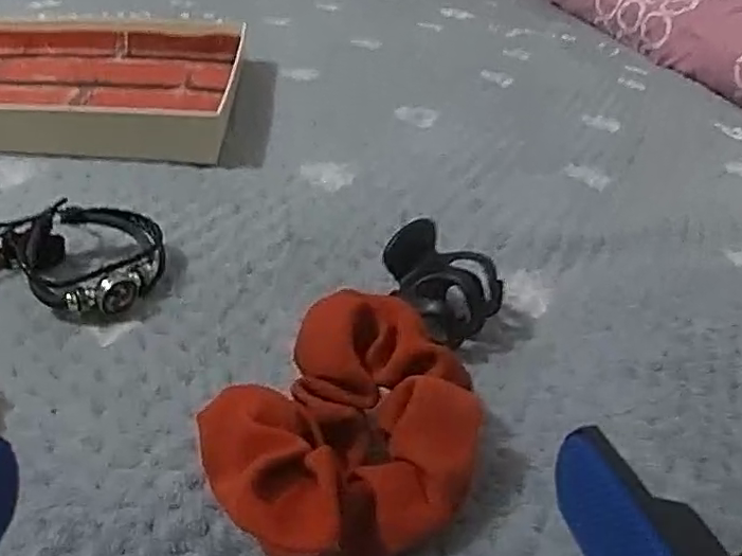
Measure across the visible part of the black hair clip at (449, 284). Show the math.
True size ≈ 5.5 cm
Edge pixels: (401, 228), (484, 325)
Size in pixels = √((484 − 401)² + (325 − 228)²) = 128 px
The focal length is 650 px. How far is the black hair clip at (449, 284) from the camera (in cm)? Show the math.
Distance from the camera = focal length × true size / size in pixels = 650 × 5.5 / 128 = 27.9 cm
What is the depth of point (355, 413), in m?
0.202
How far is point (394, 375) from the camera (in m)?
0.204
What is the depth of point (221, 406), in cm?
19.8
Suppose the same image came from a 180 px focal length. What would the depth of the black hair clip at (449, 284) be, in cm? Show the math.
Distance from the camera = focal length × true size / size in pixels = 180 × 5.5 / 128 = 7.7 cm
